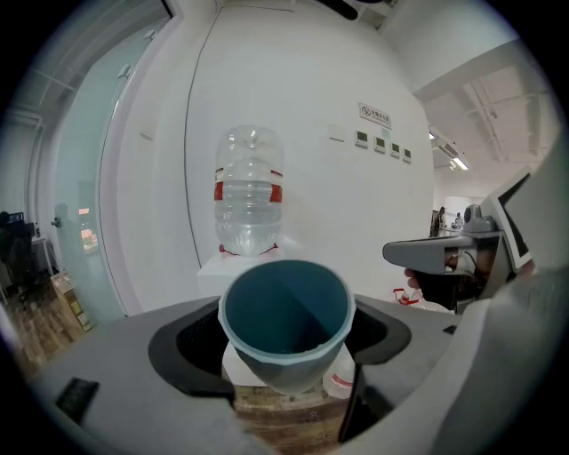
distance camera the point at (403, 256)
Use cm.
The camera is 12.1cm from the point at (403, 256).
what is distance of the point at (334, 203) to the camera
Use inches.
Approximately 26.5in.
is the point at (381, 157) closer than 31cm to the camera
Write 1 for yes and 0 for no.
0
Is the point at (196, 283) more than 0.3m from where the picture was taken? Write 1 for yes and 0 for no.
1
